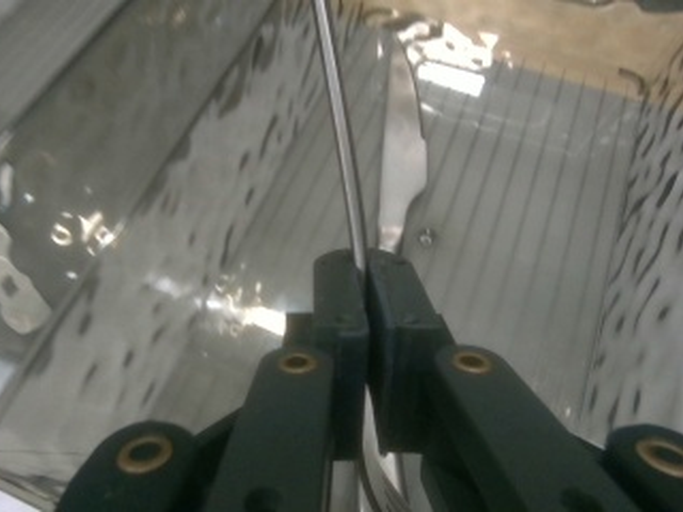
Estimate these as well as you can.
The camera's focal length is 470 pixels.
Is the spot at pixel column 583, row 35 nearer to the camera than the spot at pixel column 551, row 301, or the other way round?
the spot at pixel column 551, row 301
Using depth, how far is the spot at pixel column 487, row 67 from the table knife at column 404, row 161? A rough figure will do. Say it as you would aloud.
seven centimetres
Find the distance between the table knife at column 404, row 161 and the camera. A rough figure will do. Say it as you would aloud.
twenty-two centimetres
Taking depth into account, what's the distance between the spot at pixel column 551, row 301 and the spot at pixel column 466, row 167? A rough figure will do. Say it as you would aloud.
seven centimetres
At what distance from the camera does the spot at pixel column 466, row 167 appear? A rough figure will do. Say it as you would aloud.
twenty-two centimetres
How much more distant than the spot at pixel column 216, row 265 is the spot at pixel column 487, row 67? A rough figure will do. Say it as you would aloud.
five centimetres
